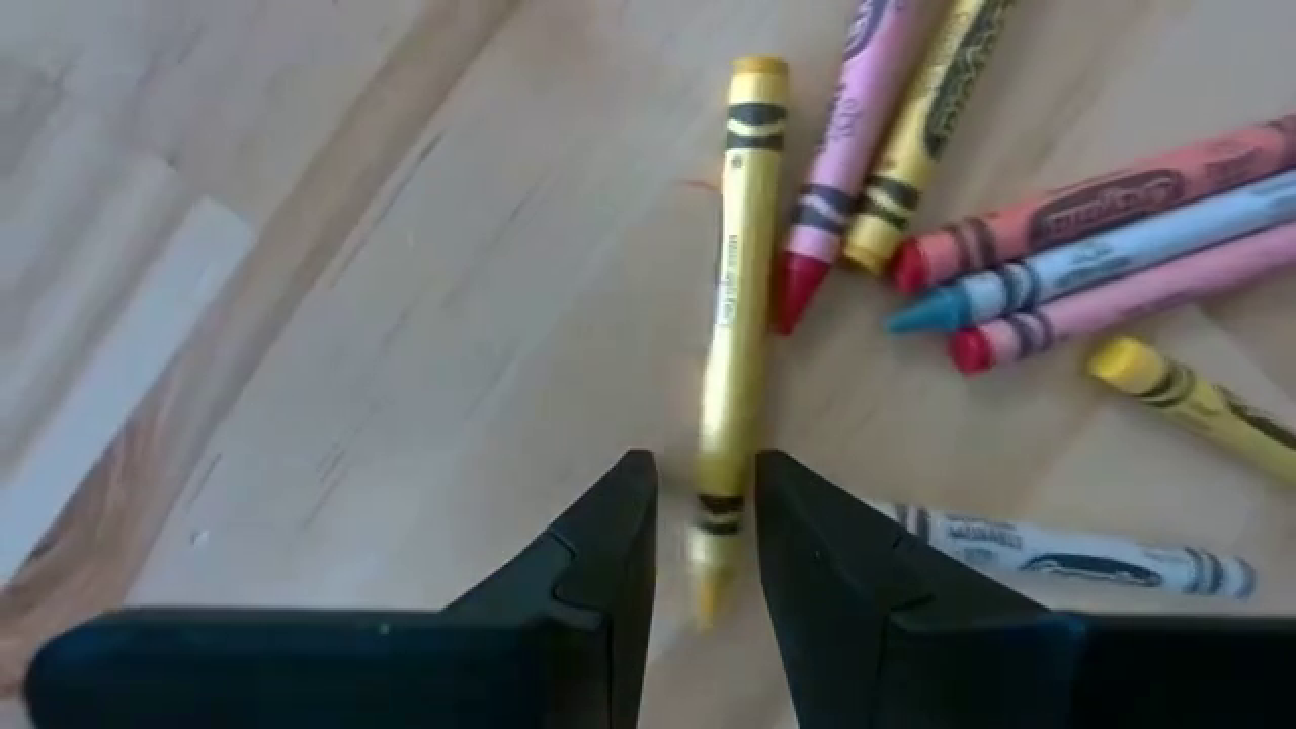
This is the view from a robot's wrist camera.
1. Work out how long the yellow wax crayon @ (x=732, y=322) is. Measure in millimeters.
I'd guess 92 millimeters.
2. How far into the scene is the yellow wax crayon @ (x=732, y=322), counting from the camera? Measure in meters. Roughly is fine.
0.10 meters from the camera.
